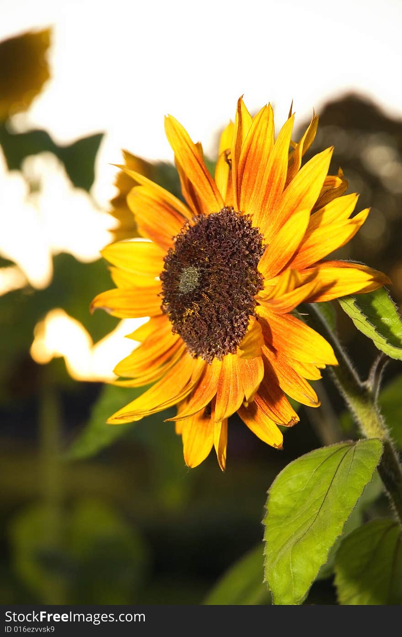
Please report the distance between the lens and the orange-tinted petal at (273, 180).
about 391 mm
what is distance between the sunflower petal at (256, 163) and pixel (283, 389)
about 96 mm
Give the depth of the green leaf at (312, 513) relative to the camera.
about 367 mm
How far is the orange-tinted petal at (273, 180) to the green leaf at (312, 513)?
about 135 mm
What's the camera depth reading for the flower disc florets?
about 418 mm
